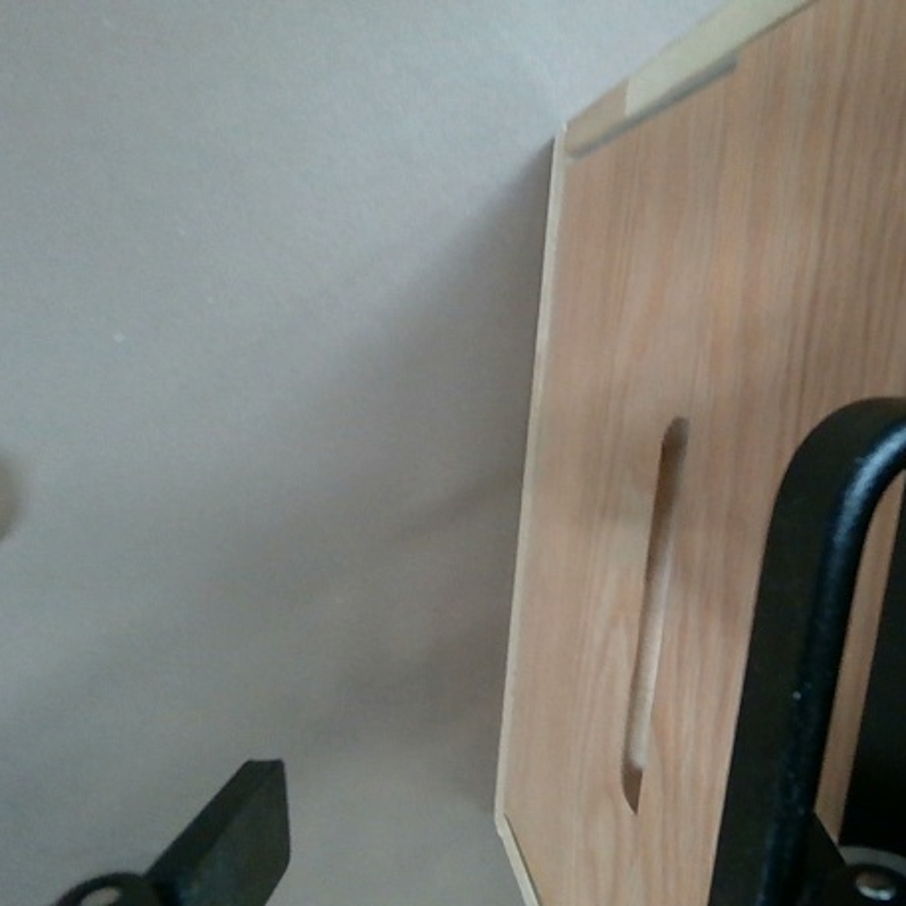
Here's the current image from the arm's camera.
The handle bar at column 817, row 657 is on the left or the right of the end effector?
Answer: right
